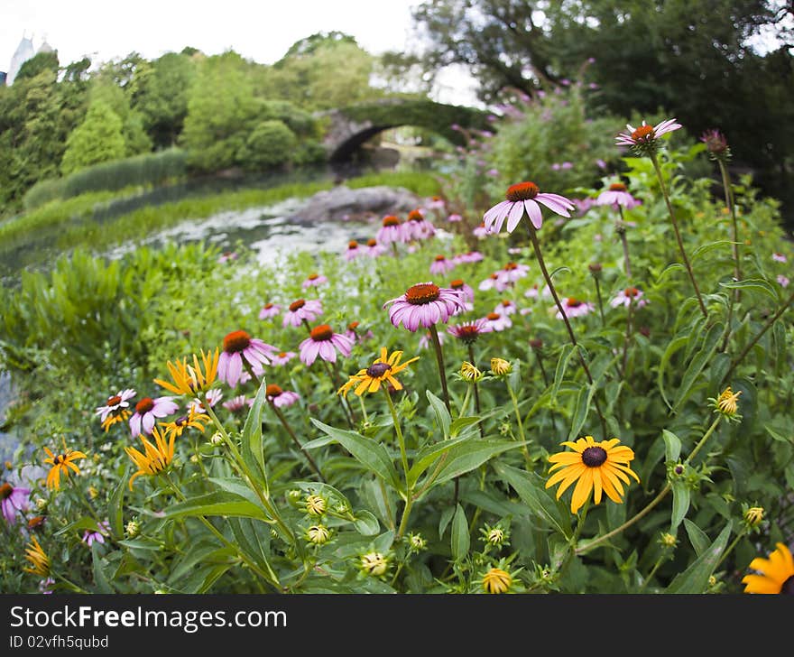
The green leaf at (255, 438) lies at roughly 58.1 cm from the camera.
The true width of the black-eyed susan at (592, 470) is 7.5 cm.
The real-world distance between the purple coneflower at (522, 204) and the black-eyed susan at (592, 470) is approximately 25.3 cm.
